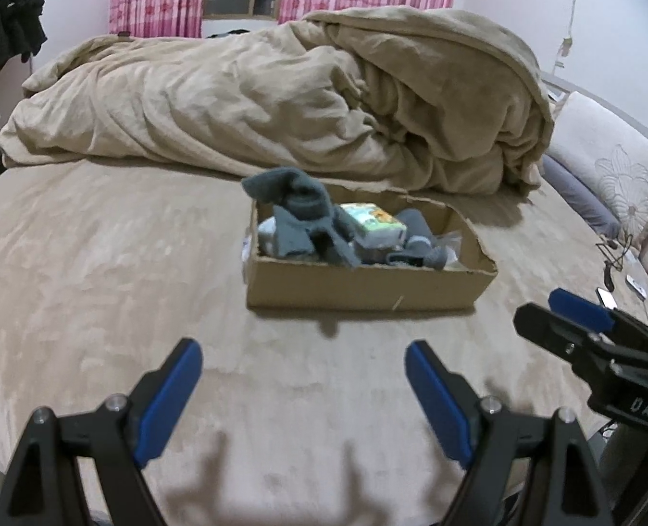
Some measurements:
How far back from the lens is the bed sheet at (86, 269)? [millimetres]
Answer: Seen from the camera, the bed sheet at (86, 269) lies at a depth of 243 mm.
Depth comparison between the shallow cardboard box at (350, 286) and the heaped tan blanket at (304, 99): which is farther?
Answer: Of the shallow cardboard box at (350, 286) and the heaped tan blanket at (304, 99), the one with the larger depth is the heaped tan blanket.
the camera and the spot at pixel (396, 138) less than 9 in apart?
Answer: Nope.
